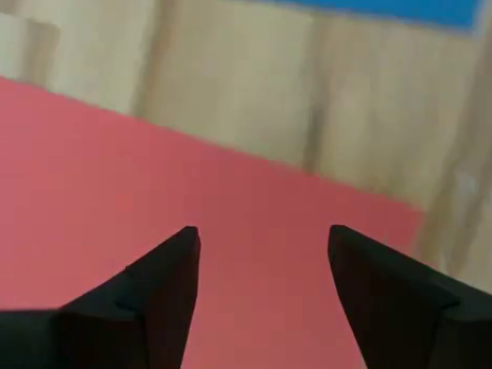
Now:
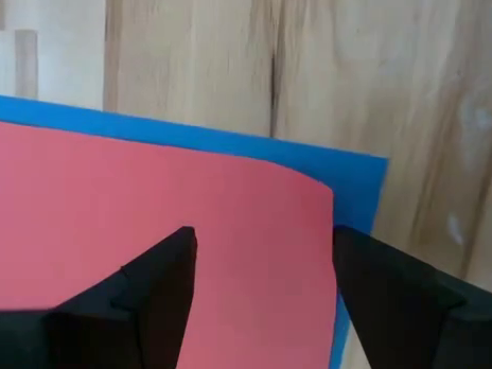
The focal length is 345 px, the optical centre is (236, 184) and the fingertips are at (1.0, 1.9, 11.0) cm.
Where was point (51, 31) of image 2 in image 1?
[78, 32]
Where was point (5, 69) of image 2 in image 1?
[8, 53]
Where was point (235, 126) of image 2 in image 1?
[272, 157]
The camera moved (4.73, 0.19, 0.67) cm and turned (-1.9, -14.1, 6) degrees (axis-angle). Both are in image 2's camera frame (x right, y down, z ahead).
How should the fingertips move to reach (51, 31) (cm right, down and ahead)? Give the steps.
Match in image 1: (78, 32)
Lens distortion: small
Corrected for the turn = (78, 32) rotated by (1.9, 14.1, -6) degrees = (156, 43)
Shift in x = 156 - 51 = 105 px
Pixels from centre = 156 - 236 = -80 px
Depth = (focal length * move right - pixels from centre * move ahead) / shift = (345 * 4.73 - (-80) * 0.67) / 105 = (1631.85 - (-53.6)) / 105 = 1685.45 / 105 = 16.1 cm
Right of the camera: about -8.8 cm
Down from the camera: about -7.2 cm
From the fingertips = (right, down, depth) - fingertips = (-8.8, -7.2, 16.1) - (1.0, 1.9, 11.0) = (-9.8, -9.1, 5.1) cm
Between the fingers? no
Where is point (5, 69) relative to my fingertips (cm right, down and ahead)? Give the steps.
Match in image 1: (8, 53)
Lens distortion: small
Corrected for the turn = (8, 53) rotated by (1.9, 14.1, -6) degrees = (102, 74)
Shift in x = 102 - 5 = 97 px
Pixels from centre = 102 - 236 = -134 px
Depth = (focal length * move right - pixels from centre * move ahead) / shift = (345 * 4.73 - (-134) * 0.67) / 97 = (1631.85 - (-89.78)) / 97 = 1721.63 / 97 = 17.7 cm
Right of the camera: about -12.0 cm
Down from the camera: about -6.0 cm
From the fingertips = (right, down, depth) - fingertips = (-12.0, -6.0, 17.7) - (1.0, 1.9, 11.0) = (-13.0, -7.9, 6.7) cm
Between the fingers? no
